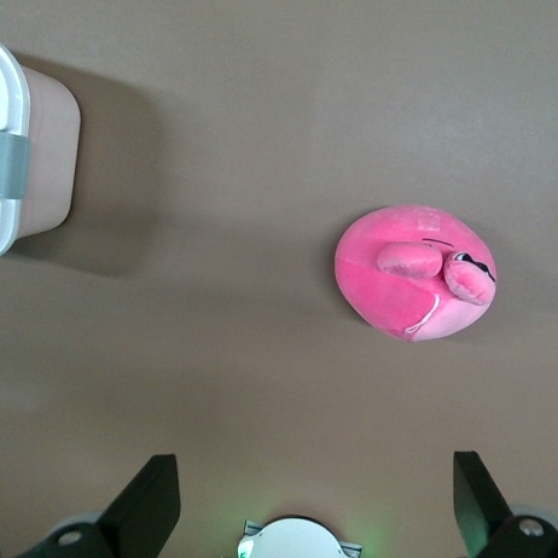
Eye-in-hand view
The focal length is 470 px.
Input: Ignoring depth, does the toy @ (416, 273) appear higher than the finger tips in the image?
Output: yes
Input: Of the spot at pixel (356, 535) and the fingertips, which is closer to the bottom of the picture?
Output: the spot at pixel (356, 535)
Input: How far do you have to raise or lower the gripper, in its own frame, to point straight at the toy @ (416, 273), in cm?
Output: up: 4.5 centimetres
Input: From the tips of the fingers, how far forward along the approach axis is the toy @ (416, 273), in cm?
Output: approximately 27.5 centimetres
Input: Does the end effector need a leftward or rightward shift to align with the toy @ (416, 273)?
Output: right
